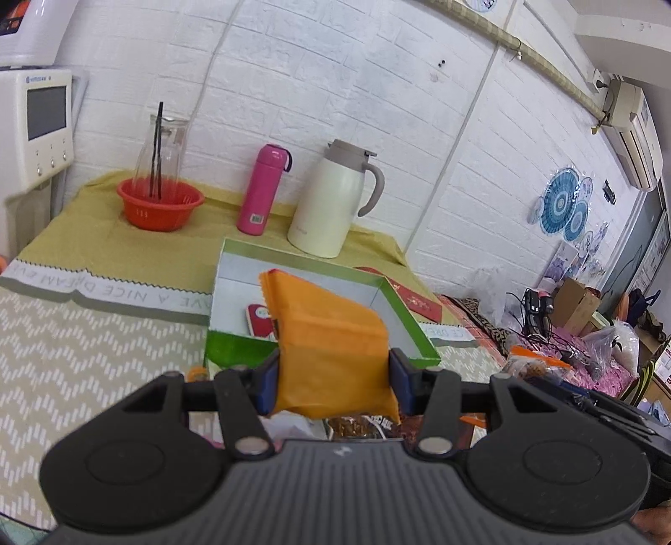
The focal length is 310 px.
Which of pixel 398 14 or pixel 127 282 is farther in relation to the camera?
pixel 398 14

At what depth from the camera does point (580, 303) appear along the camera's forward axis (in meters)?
1.228

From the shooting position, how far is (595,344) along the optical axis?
3.313 feet

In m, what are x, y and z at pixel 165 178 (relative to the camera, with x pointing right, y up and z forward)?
(-0.340, 0.189, 0.496)

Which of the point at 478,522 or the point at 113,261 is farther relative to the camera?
the point at 113,261

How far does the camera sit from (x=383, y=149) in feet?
2.436

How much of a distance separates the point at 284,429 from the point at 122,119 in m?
0.685

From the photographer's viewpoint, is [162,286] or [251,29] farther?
[251,29]

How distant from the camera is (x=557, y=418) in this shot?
0.060 metres

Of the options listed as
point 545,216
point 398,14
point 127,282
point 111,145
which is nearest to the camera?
point 127,282

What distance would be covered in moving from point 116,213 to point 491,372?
2.596ft

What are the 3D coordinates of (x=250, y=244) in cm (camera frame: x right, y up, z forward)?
(-14.1, 5.1, 44.5)

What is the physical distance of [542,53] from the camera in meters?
0.678

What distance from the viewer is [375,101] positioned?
0.667 m

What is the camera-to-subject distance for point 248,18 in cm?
46.6

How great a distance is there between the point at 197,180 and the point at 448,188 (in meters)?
0.687

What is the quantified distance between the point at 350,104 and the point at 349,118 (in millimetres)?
36

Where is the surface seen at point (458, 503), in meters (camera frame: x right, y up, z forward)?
(0.020, -0.039, 0.042)

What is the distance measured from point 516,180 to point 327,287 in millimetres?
839

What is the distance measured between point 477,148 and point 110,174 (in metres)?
0.987

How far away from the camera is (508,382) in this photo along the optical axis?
8.8 centimetres

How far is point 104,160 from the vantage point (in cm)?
50.9

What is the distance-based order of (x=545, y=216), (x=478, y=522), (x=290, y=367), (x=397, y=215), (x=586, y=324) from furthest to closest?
(x=586, y=324)
(x=545, y=216)
(x=397, y=215)
(x=290, y=367)
(x=478, y=522)
